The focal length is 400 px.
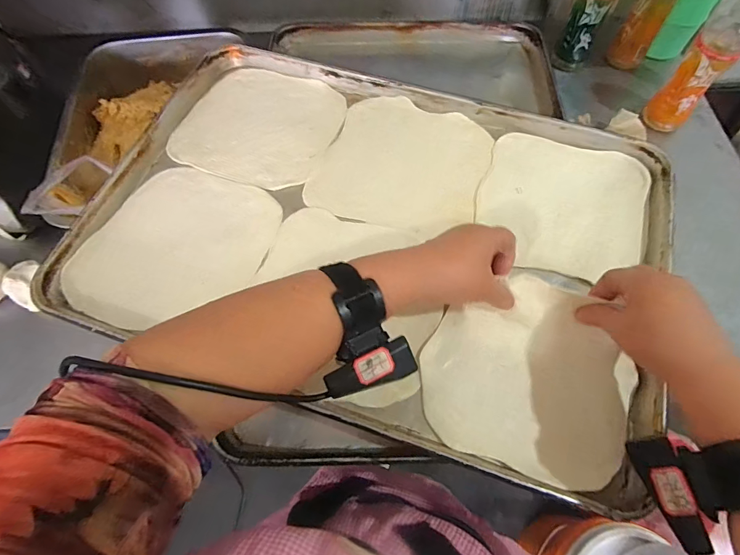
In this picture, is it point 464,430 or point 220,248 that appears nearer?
point 464,430

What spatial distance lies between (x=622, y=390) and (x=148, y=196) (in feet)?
1.773

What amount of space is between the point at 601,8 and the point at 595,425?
723 millimetres

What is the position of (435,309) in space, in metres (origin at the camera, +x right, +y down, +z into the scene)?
(0.067, 0.032, 0.406)

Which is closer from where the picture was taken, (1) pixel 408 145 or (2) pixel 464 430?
(2) pixel 464 430

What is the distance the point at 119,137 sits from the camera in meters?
0.615

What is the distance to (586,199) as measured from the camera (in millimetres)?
451

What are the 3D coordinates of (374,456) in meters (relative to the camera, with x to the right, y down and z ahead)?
(0.004, 0.158, 0.361)

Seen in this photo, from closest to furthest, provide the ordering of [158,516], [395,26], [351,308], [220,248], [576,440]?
1. [158,516]
2. [351,308]
3. [576,440]
4. [220,248]
5. [395,26]

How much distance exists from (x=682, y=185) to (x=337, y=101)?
0.636 m

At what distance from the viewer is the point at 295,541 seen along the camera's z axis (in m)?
0.256

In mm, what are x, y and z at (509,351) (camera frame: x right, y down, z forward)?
(136, 71, 386)

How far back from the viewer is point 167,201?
0.465 m

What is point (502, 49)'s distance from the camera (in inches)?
23.22

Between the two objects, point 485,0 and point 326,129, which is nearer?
point 326,129

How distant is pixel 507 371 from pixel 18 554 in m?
0.346

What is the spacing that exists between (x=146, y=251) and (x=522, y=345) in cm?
40.2

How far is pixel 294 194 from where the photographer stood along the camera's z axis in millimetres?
473

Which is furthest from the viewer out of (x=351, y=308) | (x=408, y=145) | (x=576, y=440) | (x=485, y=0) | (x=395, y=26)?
(x=485, y=0)

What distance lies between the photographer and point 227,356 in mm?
267

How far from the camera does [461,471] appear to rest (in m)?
1.208

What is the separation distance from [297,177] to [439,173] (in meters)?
0.170

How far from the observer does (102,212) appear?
460mm
